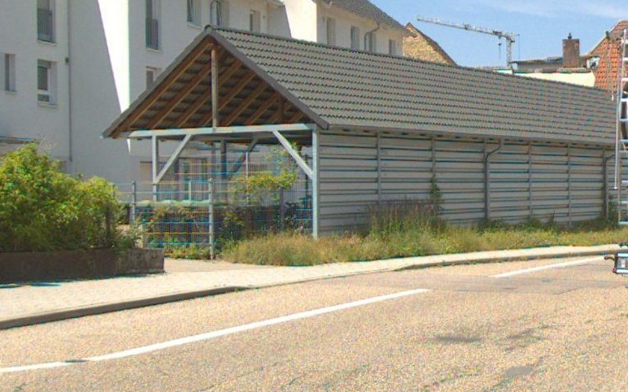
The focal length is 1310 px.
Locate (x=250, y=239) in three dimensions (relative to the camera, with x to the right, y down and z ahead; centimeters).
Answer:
(-129, 86, 2755)

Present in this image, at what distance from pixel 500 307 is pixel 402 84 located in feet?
54.6

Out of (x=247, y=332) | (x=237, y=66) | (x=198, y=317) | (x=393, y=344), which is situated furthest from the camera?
(x=237, y=66)

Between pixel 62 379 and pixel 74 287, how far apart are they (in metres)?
8.60

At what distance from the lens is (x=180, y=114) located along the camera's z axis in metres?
32.6

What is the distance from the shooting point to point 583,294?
20492mm

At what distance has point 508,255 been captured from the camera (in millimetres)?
29347

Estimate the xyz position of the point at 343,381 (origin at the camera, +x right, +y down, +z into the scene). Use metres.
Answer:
(0.25, 1.48, 11.11)

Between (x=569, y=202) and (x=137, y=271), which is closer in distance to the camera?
(x=137, y=271)

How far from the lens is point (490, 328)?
1532cm

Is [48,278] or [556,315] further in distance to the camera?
[48,278]

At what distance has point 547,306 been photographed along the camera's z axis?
1854 centimetres

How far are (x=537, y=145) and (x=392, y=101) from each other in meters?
6.76

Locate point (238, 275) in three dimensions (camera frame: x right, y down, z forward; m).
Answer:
(-1.27, 1.30, 23.12)

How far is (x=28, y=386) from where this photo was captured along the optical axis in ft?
35.8

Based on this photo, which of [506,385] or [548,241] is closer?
[506,385]

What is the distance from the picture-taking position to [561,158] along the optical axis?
38927 mm

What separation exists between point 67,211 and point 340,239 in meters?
8.32

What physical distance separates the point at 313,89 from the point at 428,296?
1065 cm

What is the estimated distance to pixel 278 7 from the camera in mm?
51647

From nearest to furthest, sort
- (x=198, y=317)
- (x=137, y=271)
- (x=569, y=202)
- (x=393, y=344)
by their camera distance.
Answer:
(x=393, y=344) < (x=198, y=317) < (x=137, y=271) < (x=569, y=202)

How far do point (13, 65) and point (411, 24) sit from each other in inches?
1322

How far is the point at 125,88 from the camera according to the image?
41.6 meters
